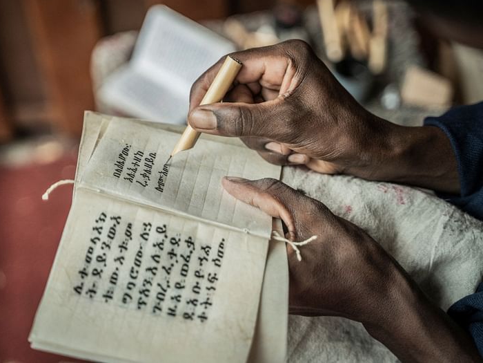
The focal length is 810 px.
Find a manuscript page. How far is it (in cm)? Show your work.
Pixel: (119, 302)
Edges: (73, 207), (253, 360)
Apparent size = √((253 - 73)² + (360 - 207)²) = 236 px
True size ≈ 16.3 cm
Distance from the camera = focal length × true size / apparent size = 810 × 16.3 / 236 = 55.9 cm
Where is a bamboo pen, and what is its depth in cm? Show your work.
Pixel: (209, 99)
Edges: (165, 164), (235, 59)
Apparent size = √((235 - 165)² + (164 - 59)²) = 126 px
True size ≈ 9.8 cm
Distance from the camera = focal length × true size / apparent size = 810 × 9.8 / 126 = 63.0 cm
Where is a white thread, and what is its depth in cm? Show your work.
Pixel: (292, 243)
Edges: (270, 236), (315, 239)
Apparent size = √((315 - 270)² + (239 - 236)²) = 45 px
True size ≈ 3.3 cm
Distance from the camera = focal length × true size / apparent size = 810 × 3.3 / 45 = 59.4 cm
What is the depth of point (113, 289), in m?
0.56
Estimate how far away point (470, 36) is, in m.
0.89
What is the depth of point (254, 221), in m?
0.60
